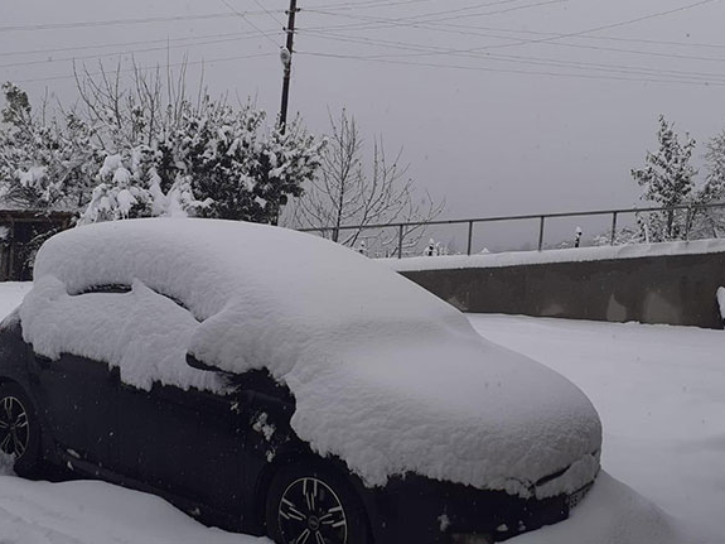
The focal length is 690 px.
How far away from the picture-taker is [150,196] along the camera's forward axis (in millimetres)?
16488

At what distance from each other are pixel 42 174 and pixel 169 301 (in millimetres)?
22182

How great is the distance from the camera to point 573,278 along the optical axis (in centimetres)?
1136

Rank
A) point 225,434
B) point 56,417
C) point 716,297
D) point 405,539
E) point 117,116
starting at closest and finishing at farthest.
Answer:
point 405,539 → point 225,434 → point 56,417 → point 716,297 → point 117,116

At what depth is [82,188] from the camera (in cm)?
2426

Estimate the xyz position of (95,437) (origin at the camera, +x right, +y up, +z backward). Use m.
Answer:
(-1.52, -0.94, -3.98)

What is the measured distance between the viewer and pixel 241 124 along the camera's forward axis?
19041 millimetres

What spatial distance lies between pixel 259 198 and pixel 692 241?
1111cm

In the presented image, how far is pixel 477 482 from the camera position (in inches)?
115

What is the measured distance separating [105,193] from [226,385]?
13.9 m

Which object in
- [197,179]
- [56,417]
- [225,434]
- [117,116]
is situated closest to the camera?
[225,434]

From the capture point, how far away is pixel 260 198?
18.5 metres

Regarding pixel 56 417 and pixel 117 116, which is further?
pixel 117 116

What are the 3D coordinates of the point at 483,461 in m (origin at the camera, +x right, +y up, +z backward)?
(0.52, -0.81, -2.94)

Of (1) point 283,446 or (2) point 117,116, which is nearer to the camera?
(1) point 283,446

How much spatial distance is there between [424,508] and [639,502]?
1.29 metres

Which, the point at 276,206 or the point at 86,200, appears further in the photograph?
the point at 86,200

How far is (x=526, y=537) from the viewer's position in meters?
2.99

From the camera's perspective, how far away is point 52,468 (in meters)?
4.30

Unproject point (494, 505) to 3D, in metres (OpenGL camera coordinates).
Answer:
(0.57, -1.00, -2.95)

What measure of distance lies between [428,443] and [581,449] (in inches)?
35.6

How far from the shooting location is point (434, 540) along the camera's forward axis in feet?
9.48

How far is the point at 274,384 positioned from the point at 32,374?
1905 mm
